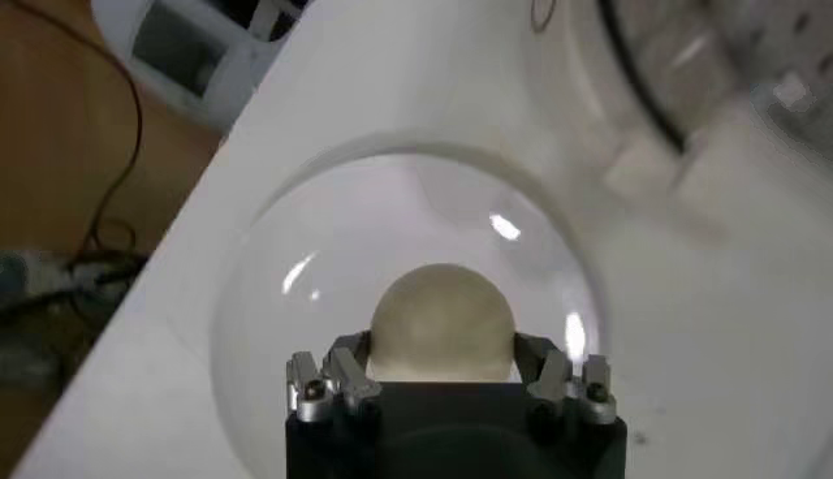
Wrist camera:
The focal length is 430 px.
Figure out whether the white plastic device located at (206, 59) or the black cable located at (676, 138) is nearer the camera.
the black cable
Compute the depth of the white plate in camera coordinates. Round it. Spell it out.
fourteen inches
